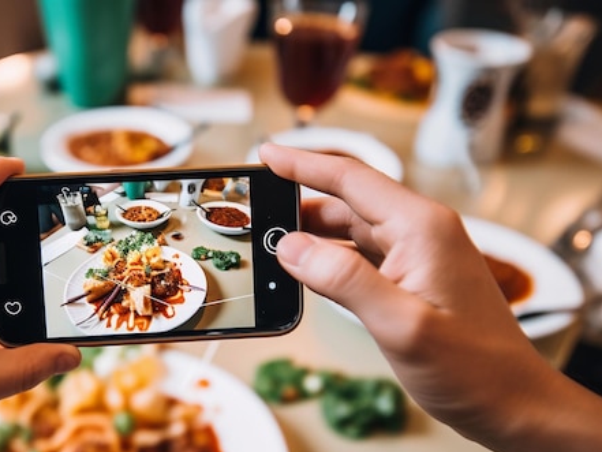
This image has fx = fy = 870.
| max dimension of the white dinner plate at 534,265 | 0.259 meters |
| length (the plate of food on table at 116,139) | 0.190 meters |
| the white dinner plate at 534,265 z-depth | 0.900 meters |
| the plate of food on table at 116,139 camera distance | 1.088 meters |
